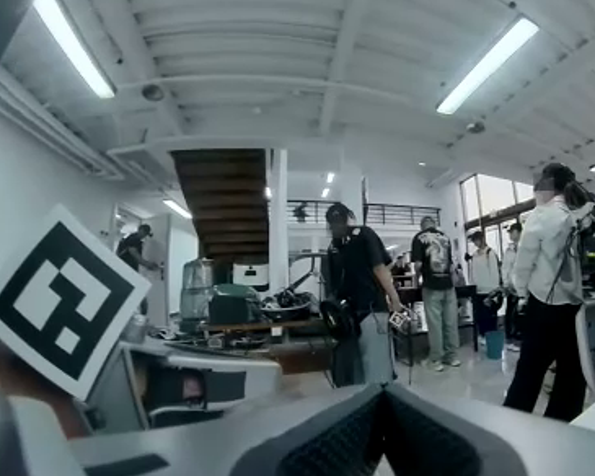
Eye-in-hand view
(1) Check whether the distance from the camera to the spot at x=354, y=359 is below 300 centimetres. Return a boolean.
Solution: True
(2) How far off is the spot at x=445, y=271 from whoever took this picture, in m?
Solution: 2.102 metres.
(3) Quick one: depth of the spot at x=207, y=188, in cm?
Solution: 391.7 centimetres.
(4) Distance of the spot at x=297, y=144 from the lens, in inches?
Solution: 122.4 inches.
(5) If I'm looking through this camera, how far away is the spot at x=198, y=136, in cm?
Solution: 299.6 centimetres.
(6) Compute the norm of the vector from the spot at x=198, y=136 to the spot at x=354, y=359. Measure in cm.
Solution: 297.9 centimetres.
